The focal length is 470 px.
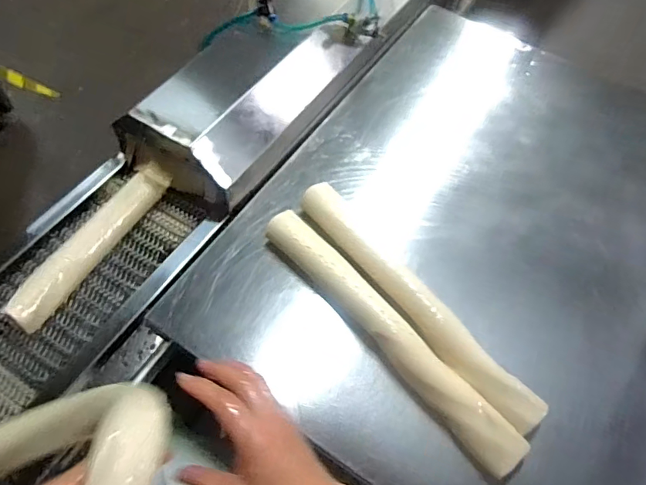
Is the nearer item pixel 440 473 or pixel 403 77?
pixel 440 473

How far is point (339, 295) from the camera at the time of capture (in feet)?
1.871

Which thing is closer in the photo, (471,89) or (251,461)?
(251,461)

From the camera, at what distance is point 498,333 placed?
0.606m

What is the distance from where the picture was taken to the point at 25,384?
0.534 m

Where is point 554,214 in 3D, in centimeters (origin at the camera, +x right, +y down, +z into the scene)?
(33.2, -4.1, 69.3)

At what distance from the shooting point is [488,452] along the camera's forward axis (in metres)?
0.492

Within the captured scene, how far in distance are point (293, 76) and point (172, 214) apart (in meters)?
0.263

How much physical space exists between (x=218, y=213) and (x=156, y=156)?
0.112 meters

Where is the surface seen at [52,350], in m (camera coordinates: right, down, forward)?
(-0.319, 0.127, 0.547)

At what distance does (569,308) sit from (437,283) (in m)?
0.168

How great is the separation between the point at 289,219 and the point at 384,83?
358 millimetres

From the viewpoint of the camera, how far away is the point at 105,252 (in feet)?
1.981

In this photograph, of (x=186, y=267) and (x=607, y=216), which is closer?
(x=186, y=267)

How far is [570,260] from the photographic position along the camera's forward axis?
661 mm

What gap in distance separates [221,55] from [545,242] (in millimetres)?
532

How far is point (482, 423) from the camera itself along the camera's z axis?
0.501m

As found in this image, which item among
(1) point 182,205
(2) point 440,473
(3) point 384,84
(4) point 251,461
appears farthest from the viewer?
(3) point 384,84

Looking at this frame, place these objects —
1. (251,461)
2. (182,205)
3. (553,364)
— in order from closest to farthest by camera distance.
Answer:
(251,461), (553,364), (182,205)

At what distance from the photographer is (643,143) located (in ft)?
2.635

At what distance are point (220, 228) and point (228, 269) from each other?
0.220ft

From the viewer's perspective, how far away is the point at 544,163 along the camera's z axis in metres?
0.736

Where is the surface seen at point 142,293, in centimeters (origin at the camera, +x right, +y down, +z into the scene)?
(-22.9, 6.5, 59.3)
